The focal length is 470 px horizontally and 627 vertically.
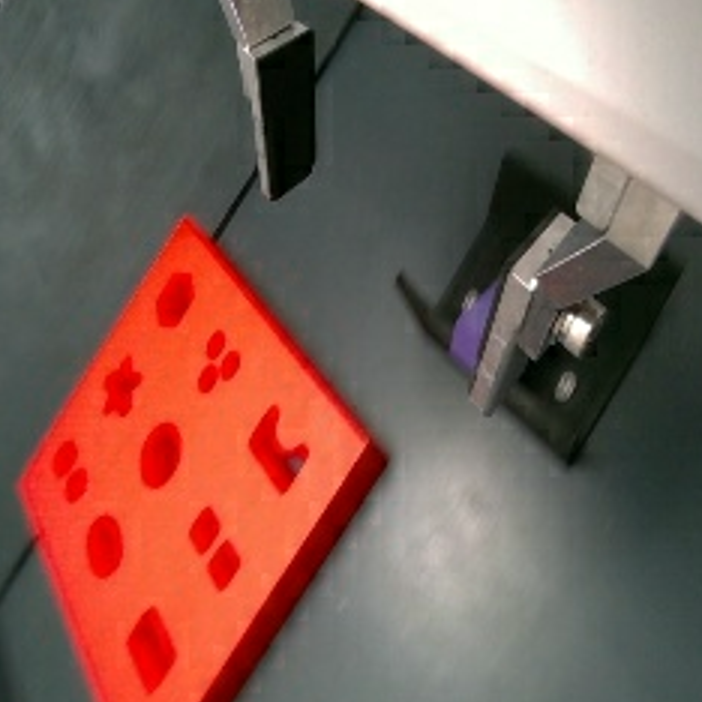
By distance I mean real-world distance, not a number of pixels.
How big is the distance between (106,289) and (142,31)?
170 millimetres

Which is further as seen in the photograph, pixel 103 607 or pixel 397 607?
pixel 103 607

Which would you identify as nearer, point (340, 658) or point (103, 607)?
point (340, 658)

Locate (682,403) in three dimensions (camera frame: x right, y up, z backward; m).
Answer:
(0.199, -0.024, -0.279)

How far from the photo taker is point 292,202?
16.76 inches

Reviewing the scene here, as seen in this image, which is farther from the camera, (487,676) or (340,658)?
(340,658)

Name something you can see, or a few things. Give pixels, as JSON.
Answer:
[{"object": "block", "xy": [487, 310]}]

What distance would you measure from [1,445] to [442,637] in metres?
0.405

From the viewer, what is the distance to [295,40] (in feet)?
0.504

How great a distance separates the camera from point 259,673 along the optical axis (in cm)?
33.7

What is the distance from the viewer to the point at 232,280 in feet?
1.201

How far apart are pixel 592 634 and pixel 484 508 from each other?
80 millimetres

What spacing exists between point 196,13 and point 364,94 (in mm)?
153

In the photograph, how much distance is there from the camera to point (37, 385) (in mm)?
423

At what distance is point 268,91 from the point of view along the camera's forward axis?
155mm

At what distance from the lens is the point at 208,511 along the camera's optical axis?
33.0cm

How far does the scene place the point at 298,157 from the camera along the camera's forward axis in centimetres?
17.5

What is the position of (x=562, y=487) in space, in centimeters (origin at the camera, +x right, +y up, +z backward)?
(13.3, -6.4, -29.3)
